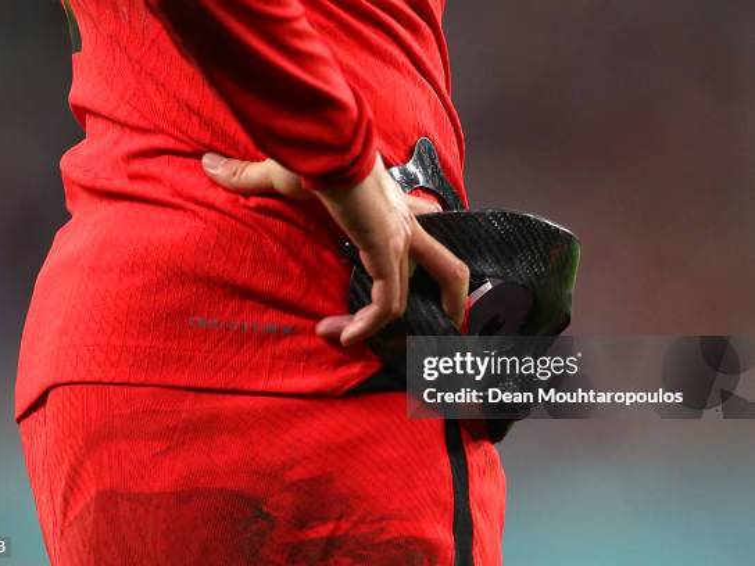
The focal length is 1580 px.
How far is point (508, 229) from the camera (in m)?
1.019
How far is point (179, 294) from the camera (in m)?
0.993
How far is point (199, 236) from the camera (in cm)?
99.6
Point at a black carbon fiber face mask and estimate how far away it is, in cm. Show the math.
Position in the image: (493, 260)
Opposite edges: (354, 268), (576, 271)
Apparent size = √((576 - 354)² + (271 - 268)²) = 222 px
Physical size ≈ 14.5 cm
Depth = focal length × physical size / apparent size = 1580 × 14.5 / 222 = 103.2 cm
